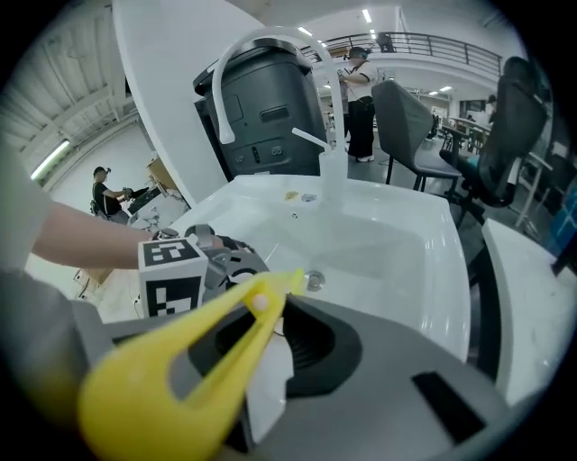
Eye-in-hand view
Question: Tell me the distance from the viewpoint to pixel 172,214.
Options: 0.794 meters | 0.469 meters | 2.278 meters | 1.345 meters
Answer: 0.794 meters

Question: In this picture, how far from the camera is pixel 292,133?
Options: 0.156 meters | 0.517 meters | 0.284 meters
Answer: 0.517 meters

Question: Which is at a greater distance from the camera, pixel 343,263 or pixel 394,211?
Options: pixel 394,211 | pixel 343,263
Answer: pixel 343,263

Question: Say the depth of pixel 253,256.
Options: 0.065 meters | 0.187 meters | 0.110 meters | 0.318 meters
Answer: 0.187 meters

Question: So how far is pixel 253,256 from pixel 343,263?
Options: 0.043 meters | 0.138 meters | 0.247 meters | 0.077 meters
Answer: 0.247 meters

